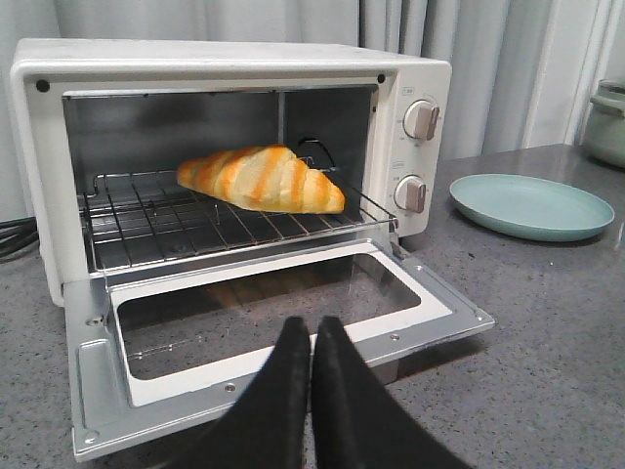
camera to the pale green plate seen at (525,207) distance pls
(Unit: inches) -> 26.0 in.
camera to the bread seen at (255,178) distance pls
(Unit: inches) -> 16.1 in.
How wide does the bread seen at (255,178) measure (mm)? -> 57 mm.
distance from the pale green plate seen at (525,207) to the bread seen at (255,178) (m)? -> 0.421 m.
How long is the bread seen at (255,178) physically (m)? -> 0.149 m.
